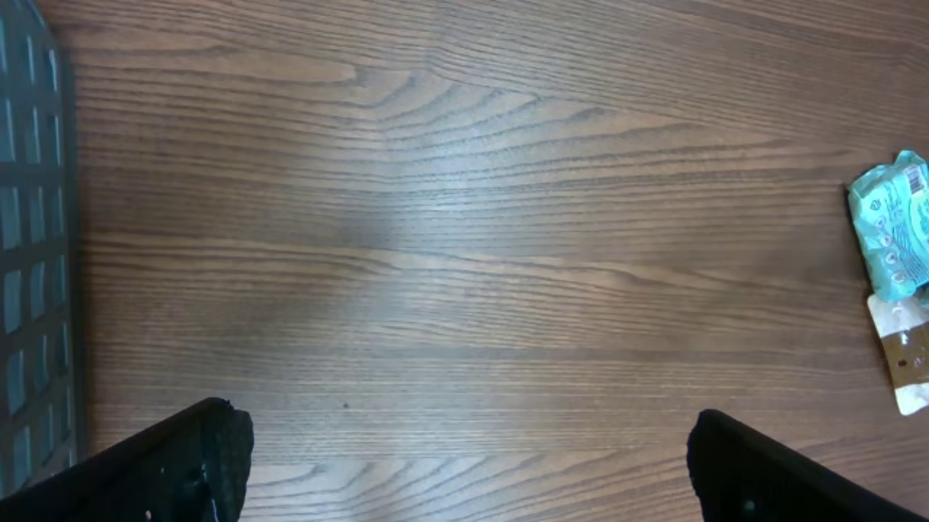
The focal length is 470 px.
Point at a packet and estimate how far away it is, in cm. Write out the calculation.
Position in the image: (889, 202)
Opposite edges: (889, 166), (889, 300)
Apparent size = 300 - 166 = 134 px
Physical size ~ 12.5 cm
Distance from the camera = focal length * physical size / apparent size = 470 * 12.5 / 134 = 43.8 cm
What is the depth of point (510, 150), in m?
0.346
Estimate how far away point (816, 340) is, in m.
0.449
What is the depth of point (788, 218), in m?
0.418
